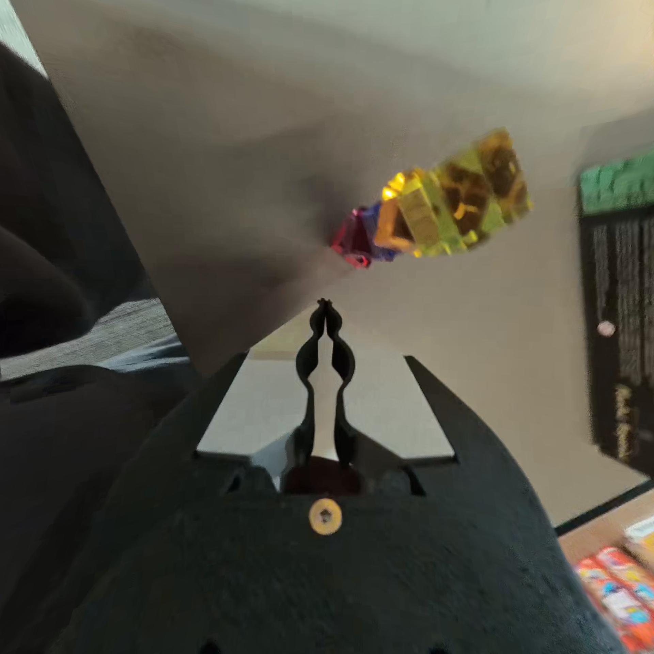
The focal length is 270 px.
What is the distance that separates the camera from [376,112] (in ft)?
0.589

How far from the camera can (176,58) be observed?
0.154 m

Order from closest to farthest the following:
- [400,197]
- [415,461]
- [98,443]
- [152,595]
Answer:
1. [152,595]
2. [415,461]
3. [400,197]
4. [98,443]

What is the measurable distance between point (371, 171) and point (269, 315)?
0.121 m

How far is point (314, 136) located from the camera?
17.6cm

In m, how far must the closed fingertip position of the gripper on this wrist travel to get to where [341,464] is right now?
0.144

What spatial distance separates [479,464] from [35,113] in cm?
25.9

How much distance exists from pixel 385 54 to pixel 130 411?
0.264 metres

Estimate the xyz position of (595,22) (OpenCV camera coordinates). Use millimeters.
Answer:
(190, -215, 193)

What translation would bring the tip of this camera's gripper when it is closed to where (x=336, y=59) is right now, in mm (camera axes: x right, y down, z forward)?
(6, -150, 16)

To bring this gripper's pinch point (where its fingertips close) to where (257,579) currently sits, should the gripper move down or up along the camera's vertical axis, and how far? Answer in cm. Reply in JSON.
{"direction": "down", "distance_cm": 5.4}

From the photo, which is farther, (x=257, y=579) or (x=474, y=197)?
(x=474, y=197)

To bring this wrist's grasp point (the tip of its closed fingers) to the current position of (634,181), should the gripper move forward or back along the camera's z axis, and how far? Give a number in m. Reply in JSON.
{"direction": "forward", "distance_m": 0.031}

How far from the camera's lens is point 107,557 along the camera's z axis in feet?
0.157

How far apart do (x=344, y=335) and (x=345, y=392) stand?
29 millimetres

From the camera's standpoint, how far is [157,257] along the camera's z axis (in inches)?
6.76

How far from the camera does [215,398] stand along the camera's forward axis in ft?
0.258

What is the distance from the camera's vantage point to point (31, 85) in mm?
150

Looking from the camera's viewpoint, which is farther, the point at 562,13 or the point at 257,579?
the point at 562,13

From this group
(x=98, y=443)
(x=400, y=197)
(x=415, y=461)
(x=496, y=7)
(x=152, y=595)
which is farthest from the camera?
(x=496, y=7)

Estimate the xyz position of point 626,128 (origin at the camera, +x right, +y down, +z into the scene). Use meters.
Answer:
(0.234, -0.155, 0.214)

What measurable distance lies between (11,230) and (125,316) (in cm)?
81.0

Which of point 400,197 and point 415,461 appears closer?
point 415,461

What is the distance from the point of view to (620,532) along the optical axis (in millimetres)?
1270

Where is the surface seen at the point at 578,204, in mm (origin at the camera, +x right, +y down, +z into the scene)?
(202, -98, 220)

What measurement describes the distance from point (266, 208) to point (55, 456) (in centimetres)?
16.2

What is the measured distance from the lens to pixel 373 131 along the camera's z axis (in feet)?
0.595
